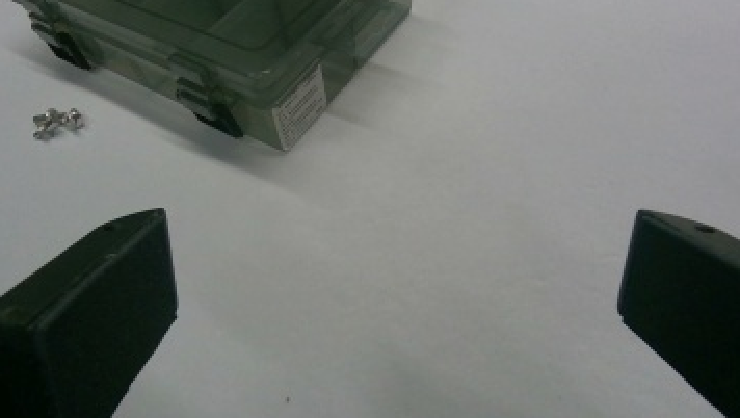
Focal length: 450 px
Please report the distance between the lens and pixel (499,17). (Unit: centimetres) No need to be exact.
26 centimetres
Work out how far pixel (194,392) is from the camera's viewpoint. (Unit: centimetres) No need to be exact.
16 centimetres
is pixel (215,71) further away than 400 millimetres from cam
No
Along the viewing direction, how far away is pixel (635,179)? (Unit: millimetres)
198 millimetres
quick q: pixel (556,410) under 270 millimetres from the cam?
Yes
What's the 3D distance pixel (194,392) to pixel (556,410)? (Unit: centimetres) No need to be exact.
12 centimetres
